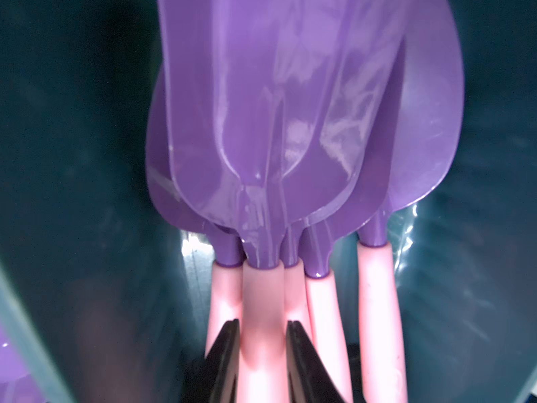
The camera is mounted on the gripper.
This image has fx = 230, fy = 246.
Estimate the position of the purple shovel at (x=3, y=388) with respect to the gripper's fingertips: three numbers x, y, z in cm, camera axes x right, y down, z forward. Answer: (-15.1, 4.8, 3.3)
If the gripper had to move its fingertip point to the pink handle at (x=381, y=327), what x, y, z displacement in cm along the camera axes (x right, y down, z forward) would that be? Answer: (5.7, 0.8, 1.9)
